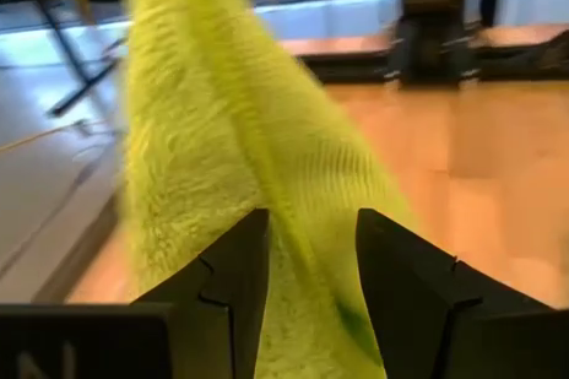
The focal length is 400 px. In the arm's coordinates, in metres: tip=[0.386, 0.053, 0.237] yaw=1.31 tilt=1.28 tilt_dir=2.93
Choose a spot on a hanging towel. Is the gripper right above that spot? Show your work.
Hanging towel: at (215, 133)
Where the gripper would land: (318, 245)
Gap right in the image ≈ -0.023 m
Gap up in the image ≈ 0.012 m
Image right, in the arm's axes = (cos(yaw), sin(yaw)) = (cos(1.31), sin(1.31)) = (0.258, 0.966)
Image up, in the arm's axes = (-sin(yaw), cos(yaw)) = (-0.966, 0.258)
Move = gap right * image right + gap up * image up = -0.023 * (0.258, 0.966) + 0.012 * (-0.966, 0.258) = (-0.018, -0.019) m
Goal = tip + move = (0.386, 0.053) + (-0.018, -0.019) = (0.368, 0.034) m
Distance to move = sqrt((-0.018)^2 + (-0.019)^2) = 0.026 m
Lined up (within 0.02 m)? 0.026 >= 0.02, so no
